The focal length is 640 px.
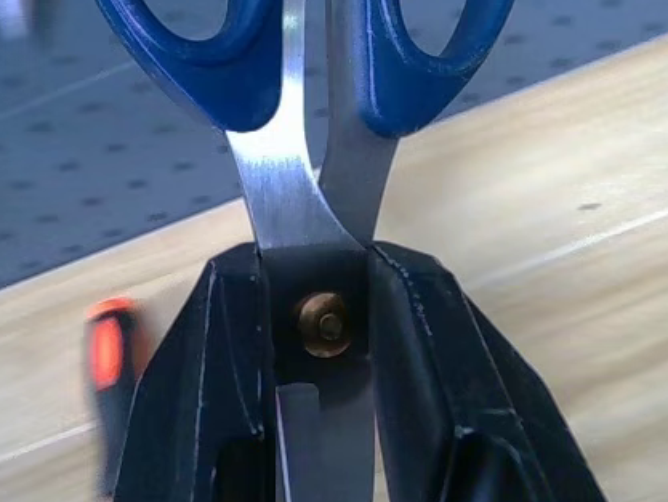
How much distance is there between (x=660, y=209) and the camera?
266 millimetres

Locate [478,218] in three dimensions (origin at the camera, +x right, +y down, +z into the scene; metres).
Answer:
(0.062, -0.014, 0.282)

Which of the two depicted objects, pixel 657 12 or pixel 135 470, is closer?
pixel 135 470

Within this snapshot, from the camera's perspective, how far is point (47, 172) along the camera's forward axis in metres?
0.280

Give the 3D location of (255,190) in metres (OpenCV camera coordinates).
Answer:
(-0.012, -0.009, 0.093)

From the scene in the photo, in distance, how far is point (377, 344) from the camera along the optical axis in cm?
9.4

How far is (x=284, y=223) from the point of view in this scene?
95 mm

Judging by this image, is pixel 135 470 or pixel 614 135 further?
pixel 614 135

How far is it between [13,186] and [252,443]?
10.41 inches

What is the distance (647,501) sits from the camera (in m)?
0.206

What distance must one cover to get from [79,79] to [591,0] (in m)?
0.234

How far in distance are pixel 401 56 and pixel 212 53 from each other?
0.028 m

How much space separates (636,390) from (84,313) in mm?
235

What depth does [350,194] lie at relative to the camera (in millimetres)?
97

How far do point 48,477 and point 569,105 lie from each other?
28.7 cm

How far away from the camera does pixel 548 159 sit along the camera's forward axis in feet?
0.963

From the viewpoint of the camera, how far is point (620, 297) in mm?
248

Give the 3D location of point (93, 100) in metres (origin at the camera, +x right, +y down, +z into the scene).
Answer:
(-0.104, -0.065, 0.261)

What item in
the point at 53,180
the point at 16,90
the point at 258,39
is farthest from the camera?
the point at 53,180

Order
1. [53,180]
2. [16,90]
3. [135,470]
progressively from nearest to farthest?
[135,470]
[16,90]
[53,180]

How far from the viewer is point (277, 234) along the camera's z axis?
0.095 m

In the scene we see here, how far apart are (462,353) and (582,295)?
0.630ft
